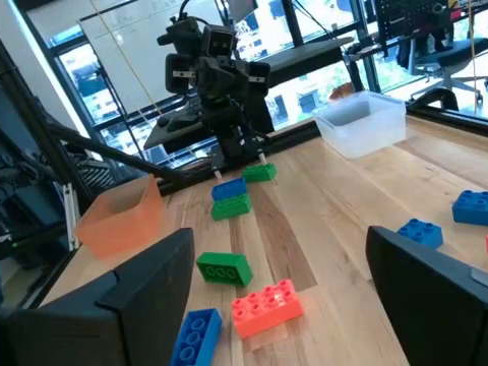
Question: Measured from the red block at pixel (269, 306), is the blue block at pixel (486, 208) up or down in the camera frame?
Answer: up

Question: To bring the red block at pixel (269, 306) to the blue block at pixel (486, 208), should the robot move it toward the left or the right side of the image?
Answer: right

Question: Seen from the wrist camera, is moving the blue block at pixel (486, 208) toward the green block at pixel (224, 267) a move to the right or to the left?
Answer: left

Question: In which vertical direction, as seen in the image, should the gripper move to get closer to the green block at pixel (224, 267)?
Answer: down

Question: Does a 10 centimetres forward stroke of the gripper leave the fingertips short of the green block at pixel (224, 267)? Answer yes or no.
Answer: yes

